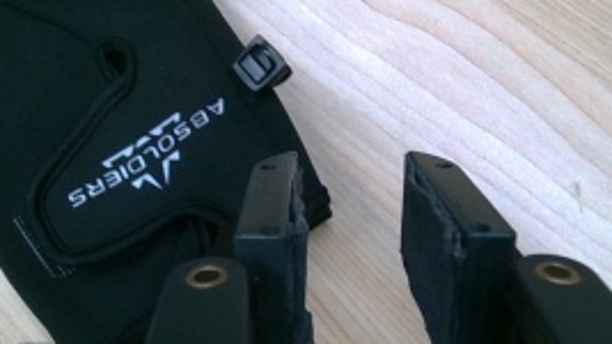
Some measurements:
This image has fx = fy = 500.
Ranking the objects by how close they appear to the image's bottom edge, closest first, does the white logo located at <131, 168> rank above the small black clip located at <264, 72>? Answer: yes
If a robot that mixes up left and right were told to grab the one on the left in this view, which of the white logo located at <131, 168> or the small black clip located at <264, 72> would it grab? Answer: the small black clip
